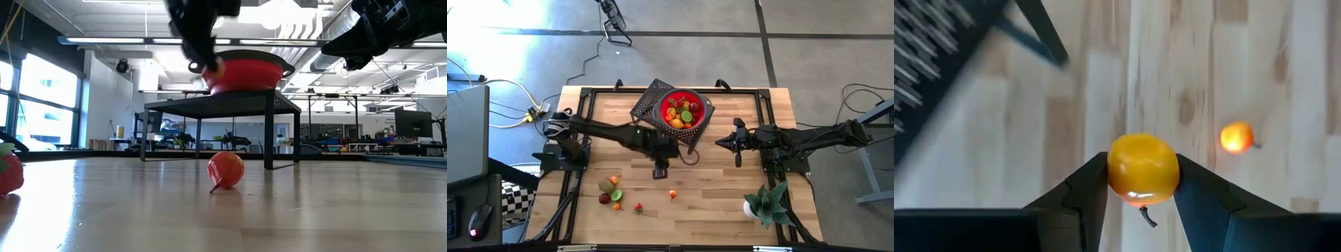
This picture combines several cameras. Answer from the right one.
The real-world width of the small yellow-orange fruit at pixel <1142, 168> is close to 0.031 m.
